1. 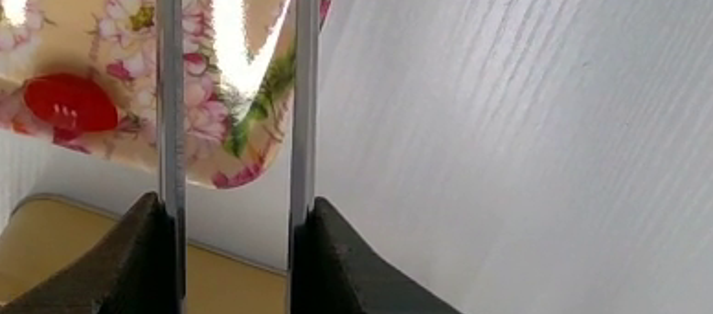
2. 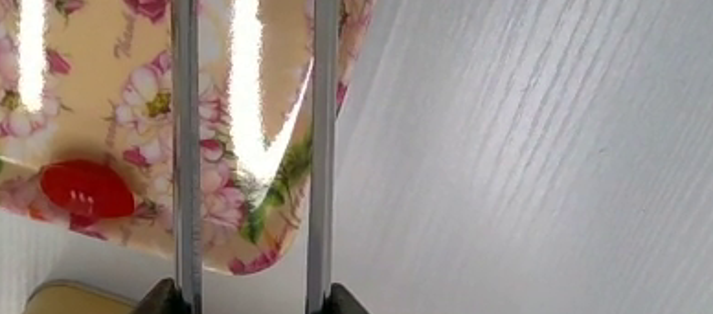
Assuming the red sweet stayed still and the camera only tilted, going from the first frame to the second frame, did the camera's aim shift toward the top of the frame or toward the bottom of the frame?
Toward the top of the frame
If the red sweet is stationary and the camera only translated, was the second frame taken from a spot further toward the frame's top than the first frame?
Yes
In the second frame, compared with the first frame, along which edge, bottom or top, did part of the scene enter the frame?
Top
